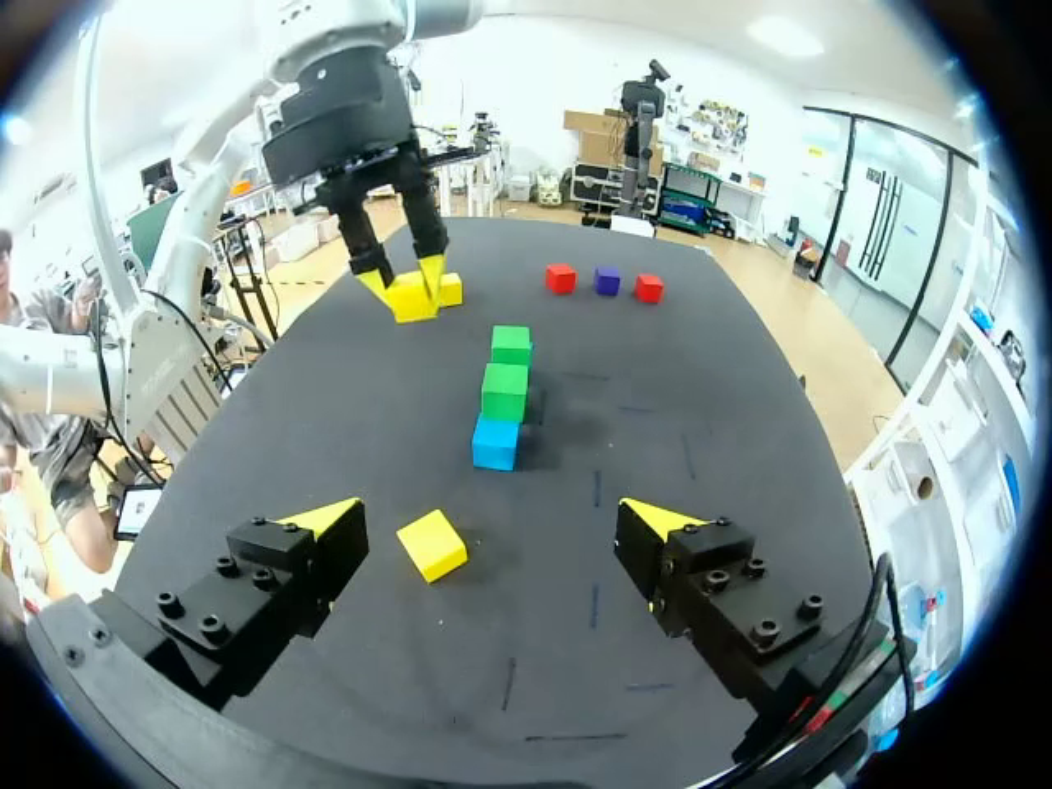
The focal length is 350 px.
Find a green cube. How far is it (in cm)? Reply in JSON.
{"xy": [505, 382], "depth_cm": 23.8}
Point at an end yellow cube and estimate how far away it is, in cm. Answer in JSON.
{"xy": [433, 543], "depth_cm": 18.1}
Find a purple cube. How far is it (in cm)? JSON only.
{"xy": [609, 280], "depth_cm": 44.3}
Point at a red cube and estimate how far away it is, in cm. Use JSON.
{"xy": [561, 278], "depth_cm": 43.9}
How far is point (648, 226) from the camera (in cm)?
225.7
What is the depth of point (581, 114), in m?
2.92
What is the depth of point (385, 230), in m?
2.85
